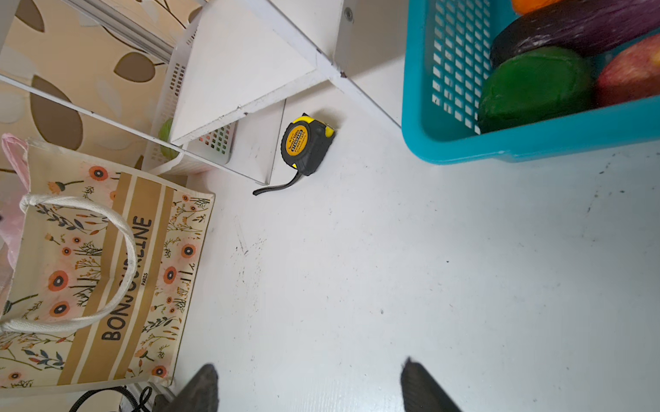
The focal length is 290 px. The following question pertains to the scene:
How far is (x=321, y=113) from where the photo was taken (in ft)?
1.425

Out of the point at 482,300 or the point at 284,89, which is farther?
the point at 482,300

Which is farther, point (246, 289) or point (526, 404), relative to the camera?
point (246, 289)

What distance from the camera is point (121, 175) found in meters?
0.499

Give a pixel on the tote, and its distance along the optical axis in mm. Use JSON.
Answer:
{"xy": [88, 276], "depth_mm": 458}

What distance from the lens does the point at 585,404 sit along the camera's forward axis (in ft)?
0.619

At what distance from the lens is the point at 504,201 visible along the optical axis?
248 mm

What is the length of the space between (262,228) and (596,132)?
398 mm

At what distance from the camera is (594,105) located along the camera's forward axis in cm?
19.7

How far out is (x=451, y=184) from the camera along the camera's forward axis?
281mm

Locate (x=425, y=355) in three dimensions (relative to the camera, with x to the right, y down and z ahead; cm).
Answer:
(8.2, 12.3, 25.5)

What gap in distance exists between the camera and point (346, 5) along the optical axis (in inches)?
7.33

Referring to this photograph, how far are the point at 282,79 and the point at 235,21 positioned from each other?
0.156 metres

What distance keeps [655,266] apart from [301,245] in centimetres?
31.1

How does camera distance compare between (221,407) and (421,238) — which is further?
(221,407)

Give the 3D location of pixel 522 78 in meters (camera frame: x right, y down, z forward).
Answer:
(0.128, -0.080, 0.206)

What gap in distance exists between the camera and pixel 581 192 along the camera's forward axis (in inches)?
8.59

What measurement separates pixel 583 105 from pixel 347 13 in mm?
157
